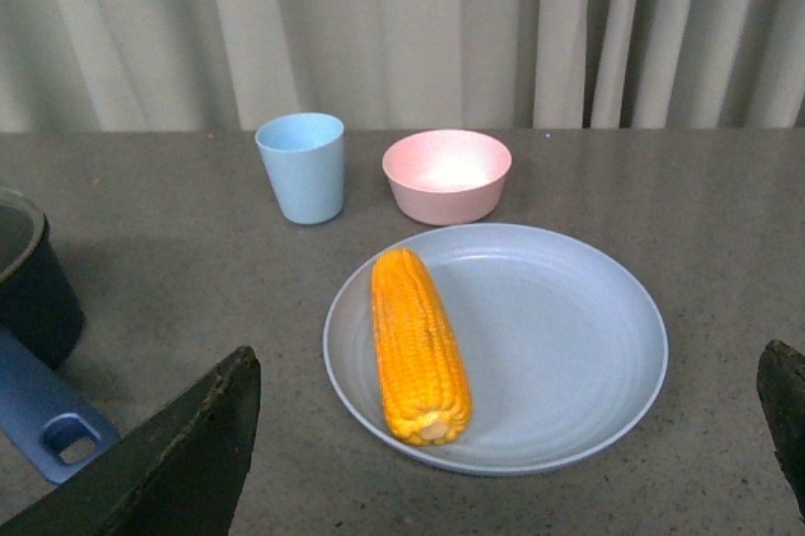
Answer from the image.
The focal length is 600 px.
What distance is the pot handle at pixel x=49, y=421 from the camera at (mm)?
260 millimeters.

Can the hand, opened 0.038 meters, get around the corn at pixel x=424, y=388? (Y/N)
N.

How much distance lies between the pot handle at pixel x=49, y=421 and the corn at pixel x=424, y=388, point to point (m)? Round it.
0.18 meters.

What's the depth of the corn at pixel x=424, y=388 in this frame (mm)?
335 millimeters.

